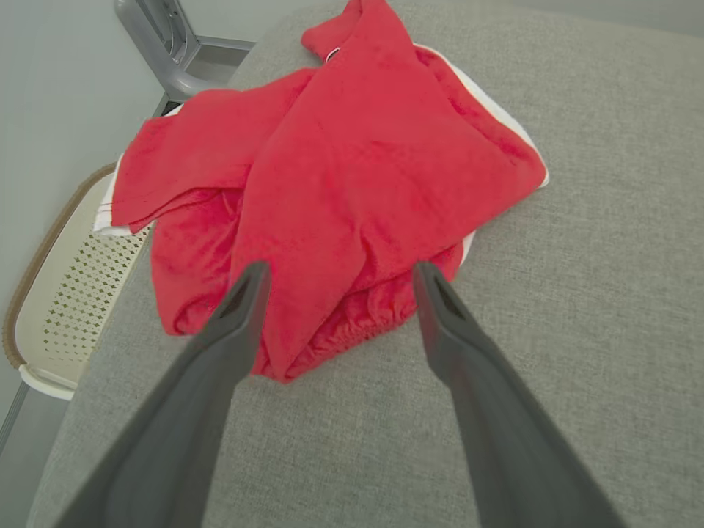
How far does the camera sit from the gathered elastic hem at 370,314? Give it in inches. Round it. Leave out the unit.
6

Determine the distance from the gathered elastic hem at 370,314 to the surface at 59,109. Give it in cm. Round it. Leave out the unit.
52

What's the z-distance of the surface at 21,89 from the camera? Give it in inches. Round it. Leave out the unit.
15

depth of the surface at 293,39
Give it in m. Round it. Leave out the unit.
0.28

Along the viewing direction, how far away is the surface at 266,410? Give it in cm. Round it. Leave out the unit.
17

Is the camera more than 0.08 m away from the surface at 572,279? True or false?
true

